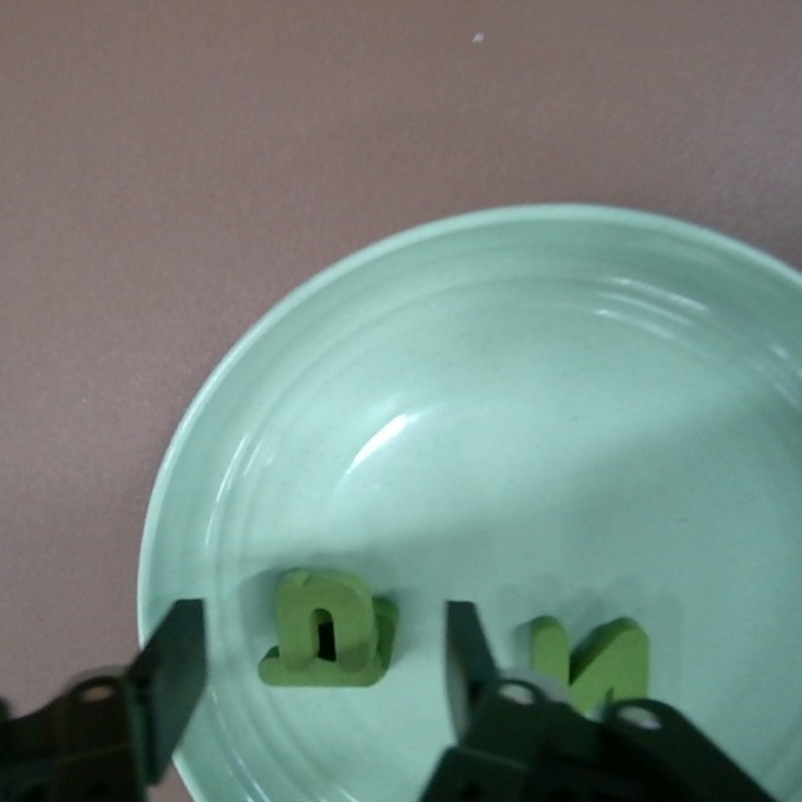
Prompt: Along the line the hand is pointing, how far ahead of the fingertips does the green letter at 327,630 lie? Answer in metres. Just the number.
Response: 0.007

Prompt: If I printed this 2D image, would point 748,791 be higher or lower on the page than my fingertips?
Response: lower

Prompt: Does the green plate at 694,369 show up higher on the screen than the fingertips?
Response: yes

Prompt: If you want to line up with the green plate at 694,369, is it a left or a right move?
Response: right

